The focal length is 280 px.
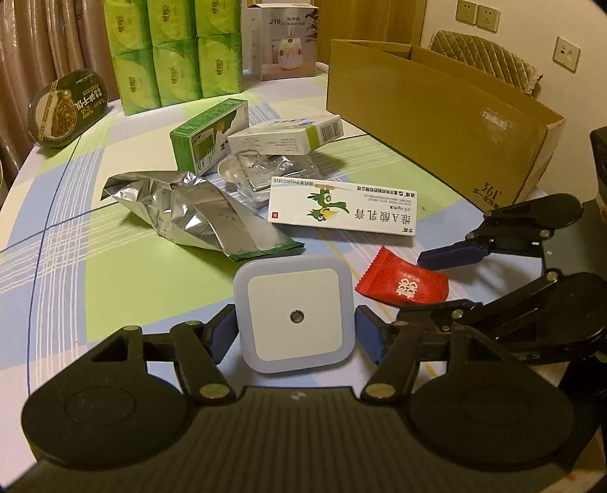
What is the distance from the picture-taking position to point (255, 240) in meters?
0.187

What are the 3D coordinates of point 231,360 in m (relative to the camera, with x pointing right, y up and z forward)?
(-0.043, -0.076, 0.166)

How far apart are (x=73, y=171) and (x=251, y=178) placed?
0.971ft

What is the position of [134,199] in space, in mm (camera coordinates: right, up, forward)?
(-142, 37, 214)

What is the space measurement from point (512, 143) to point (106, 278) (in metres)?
0.399

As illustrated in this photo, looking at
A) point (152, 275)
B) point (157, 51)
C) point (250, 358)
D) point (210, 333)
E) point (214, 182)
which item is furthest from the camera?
point (157, 51)

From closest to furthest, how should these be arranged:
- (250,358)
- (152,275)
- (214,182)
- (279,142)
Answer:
(250,358), (152,275), (279,142), (214,182)

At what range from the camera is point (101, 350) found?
68mm

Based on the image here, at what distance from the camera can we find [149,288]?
200 millimetres

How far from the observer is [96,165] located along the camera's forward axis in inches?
12.69

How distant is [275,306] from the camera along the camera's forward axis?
0.464 feet

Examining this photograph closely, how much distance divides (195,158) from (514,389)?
31.1 cm

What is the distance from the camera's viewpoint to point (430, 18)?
713 millimetres

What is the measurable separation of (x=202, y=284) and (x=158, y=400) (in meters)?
0.160

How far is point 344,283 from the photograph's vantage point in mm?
147

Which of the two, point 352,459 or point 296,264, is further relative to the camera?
point 296,264

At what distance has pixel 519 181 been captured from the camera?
0.718 feet

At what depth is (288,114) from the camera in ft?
1.391

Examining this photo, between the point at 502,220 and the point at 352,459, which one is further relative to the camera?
the point at 502,220

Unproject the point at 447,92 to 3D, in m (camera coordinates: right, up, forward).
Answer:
(0.162, 0.163, 0.247)

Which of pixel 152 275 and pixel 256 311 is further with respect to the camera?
pixel 152 275

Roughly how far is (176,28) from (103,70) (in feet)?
3.257

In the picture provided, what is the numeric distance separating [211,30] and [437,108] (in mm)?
402
